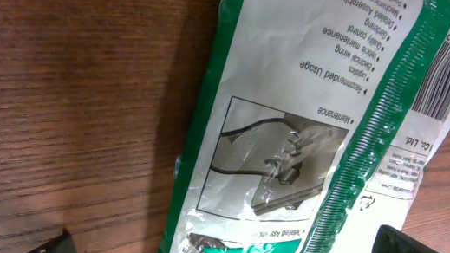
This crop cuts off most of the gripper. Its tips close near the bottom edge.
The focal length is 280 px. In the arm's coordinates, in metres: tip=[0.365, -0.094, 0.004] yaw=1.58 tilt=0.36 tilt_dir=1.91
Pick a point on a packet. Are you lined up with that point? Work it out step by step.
Packet: at (348, 71)
Going straight down, the gripper lands at: (210, 241)
Error right in the image ~ 0.049 m
Error up in the image ~ 0.058 m
Image right, in the arm's axes = (cos(yaw), sin(yaw)) = (cos(1.58), sin(1.58)) = (-0.009, 1.000)
Image up, in the arm's axes = (-sin(yaw), cos(yaw)) = (-1.000, -0.009)
Move = error right * image right + error up * image up = 0.049 * (-0.009, 1.000) + 0.058 * (-1.000, -0.009) = (-0.058, 0.048) m
New position = tip + move = (0.365, -0.094) + (-0.058, 0.048) = (0.307, -0.046) m
Distance to move = sqrt((-0.058)**2 + 0.048**2) = 0.075 m
Lined up (within 0.02 m)? 0.075 >= 0.02, so no
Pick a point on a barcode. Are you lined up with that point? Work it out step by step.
Barcode: at (444, 87)
Going straight down, the gripper lands at: (210, 241)
Error right in the image ~ 0.100 m
Error up in the image ~ 0.050 m
Image right, in the arm's axes = (cos(yaw), sin(yaw)) = (cos(1.58), sin(1.58)) = (-0.009, 1.000)
Image up, in the arm's axes = (-sin(yaw), cos(yaw)) = (-1.000, -0.009)
Move = error right * image right + error up * image up = 0.100 * (-0.009, 1.000) + 0.050 * (-1.000, -0.009) = (-0.051, 0.100) m
New position = tip + move = (0.365, -0.094) + (-0.051, 0.100) = (0.314, 0.006) m
Distance to move = sqrt((-0.051)**2 + 0.100**2) = 0.112 m
Lined up (within 0.02 m)? 0.112 >= 0.02, so no
